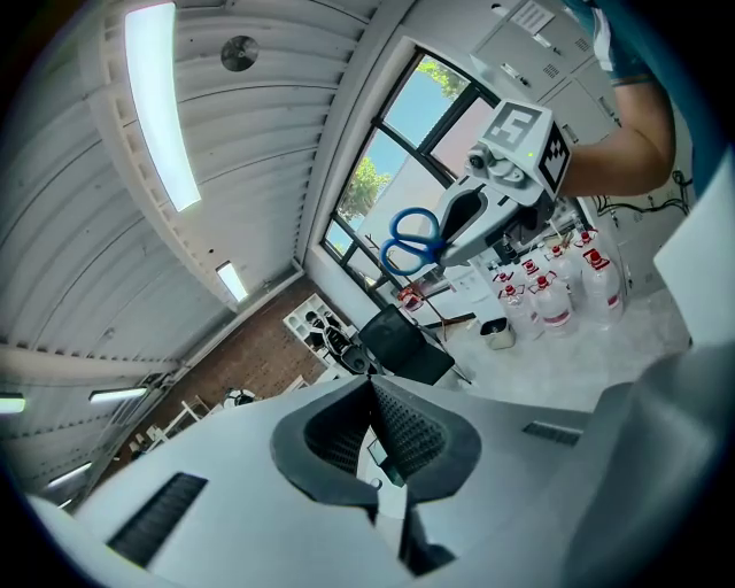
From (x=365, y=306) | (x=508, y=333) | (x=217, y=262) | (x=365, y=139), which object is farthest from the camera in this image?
(x=365, y=306)

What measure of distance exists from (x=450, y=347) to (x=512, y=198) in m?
2.47

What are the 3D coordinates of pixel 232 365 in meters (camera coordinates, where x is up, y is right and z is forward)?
(-1.790, -3.246, 3.317)

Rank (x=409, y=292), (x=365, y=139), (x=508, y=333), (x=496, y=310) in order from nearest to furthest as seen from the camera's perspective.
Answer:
(x=508, y=333) < (x=496, y=310) < (x=365, y=139) < (x=409, y=292)

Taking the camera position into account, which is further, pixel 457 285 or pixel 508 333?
pixel 457 285

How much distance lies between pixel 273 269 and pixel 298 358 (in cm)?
231.8

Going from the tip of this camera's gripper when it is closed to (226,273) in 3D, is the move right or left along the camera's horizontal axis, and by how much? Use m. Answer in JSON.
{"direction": "left", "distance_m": 1.895}

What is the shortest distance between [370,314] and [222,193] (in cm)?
372.8

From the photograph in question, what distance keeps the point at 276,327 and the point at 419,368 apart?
382.8 cm

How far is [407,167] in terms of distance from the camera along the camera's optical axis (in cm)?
189.8

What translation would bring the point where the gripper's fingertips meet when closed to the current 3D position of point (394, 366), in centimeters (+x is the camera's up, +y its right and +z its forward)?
(-75.9, 26.0, 163.9)

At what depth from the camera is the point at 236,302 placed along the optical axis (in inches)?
132.02

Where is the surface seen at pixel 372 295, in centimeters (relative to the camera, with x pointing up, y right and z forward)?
(-12.3, 8.4, 421.8)

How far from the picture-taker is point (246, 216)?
77.58 inches

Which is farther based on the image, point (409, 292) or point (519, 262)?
point (409, 292)

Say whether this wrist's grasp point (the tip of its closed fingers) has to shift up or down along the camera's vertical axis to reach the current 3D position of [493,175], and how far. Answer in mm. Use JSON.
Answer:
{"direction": "up", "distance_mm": 162}

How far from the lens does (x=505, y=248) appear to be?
168.9 centimetres

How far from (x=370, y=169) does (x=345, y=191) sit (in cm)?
63.3

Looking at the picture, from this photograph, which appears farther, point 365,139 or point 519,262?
point 365,139

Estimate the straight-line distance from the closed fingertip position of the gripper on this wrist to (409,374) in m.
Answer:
1.67

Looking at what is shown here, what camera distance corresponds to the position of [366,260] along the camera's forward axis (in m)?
3.59

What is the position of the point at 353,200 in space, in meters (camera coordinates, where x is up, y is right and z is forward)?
(1.521, -0.270, 2.722)

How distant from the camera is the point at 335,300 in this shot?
191.11 inches

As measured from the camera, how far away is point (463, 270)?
64.87 inches

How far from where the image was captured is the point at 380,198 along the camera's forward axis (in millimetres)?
2425

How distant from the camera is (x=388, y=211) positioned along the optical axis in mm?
2511

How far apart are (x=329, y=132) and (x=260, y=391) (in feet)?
16.87
